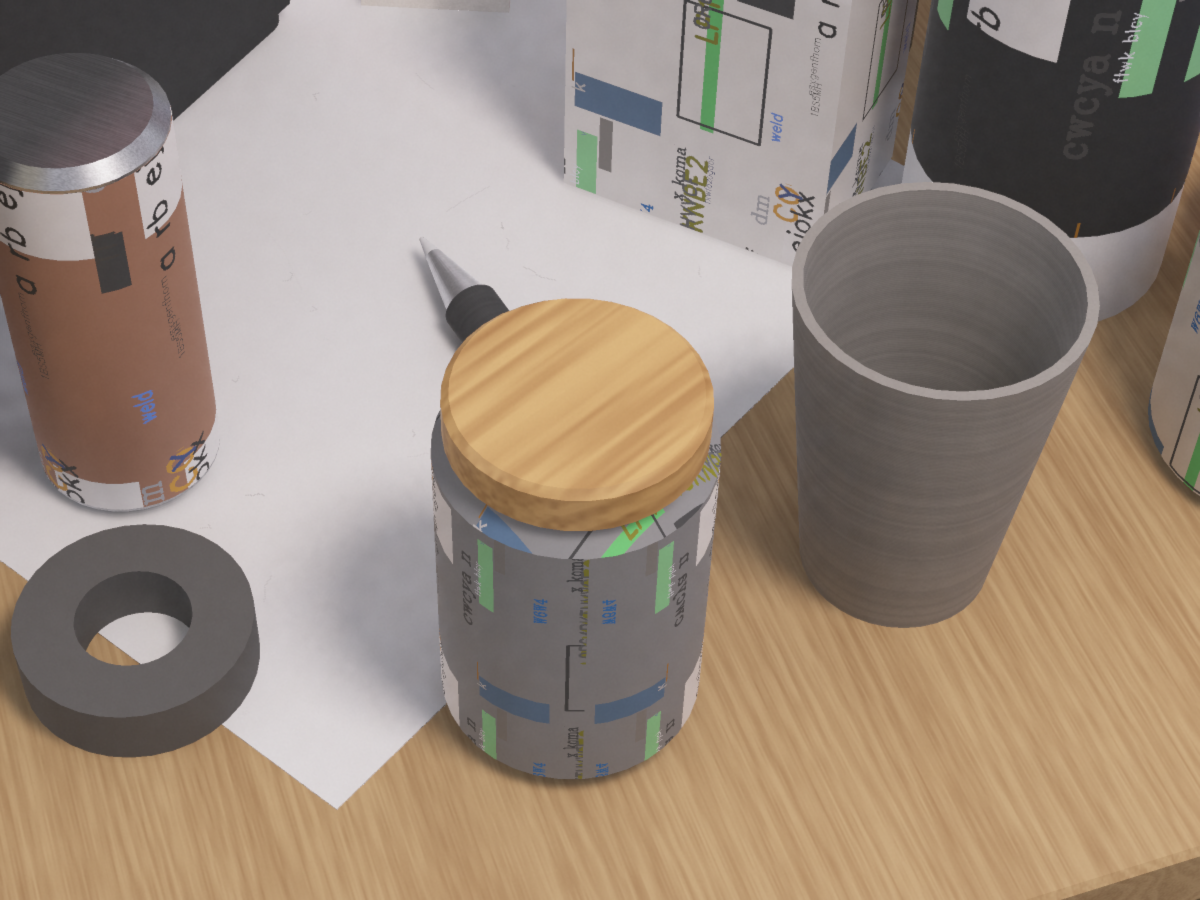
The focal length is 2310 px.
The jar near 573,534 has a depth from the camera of 54.2 cm.
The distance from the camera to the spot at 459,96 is 80.3 cm.
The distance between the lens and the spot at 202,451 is 67.5 cm.
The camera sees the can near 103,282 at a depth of 60.3 cm.
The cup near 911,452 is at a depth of 58.7 cm.
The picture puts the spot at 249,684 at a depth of 63.5 cm.
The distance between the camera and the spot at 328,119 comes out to 79.3 cm.
